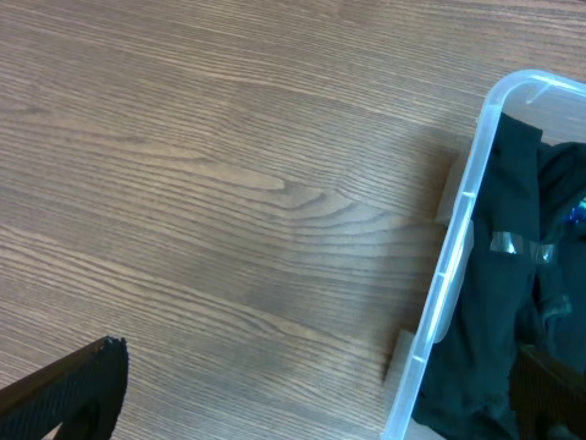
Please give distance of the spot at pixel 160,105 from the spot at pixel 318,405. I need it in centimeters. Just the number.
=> 32.5
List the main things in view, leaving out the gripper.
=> wood-grain surface, clear plastic container, dark fabric
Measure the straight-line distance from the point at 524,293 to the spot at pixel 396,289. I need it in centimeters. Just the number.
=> 12.9
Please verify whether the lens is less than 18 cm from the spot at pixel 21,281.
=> No.
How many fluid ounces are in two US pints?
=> 32 fluid ounces
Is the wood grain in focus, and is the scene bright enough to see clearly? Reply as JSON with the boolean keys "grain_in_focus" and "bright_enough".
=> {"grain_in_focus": true, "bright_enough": true}
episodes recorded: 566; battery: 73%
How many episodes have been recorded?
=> 566 episodes
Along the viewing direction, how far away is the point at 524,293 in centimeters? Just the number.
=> 24.6
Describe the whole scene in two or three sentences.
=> A clear plastic container holding dark fabric sits at the right side of a brown wood-grain surface. The rest of the surface is mostly empty, and dark gripper fingers show at the two lower corners.
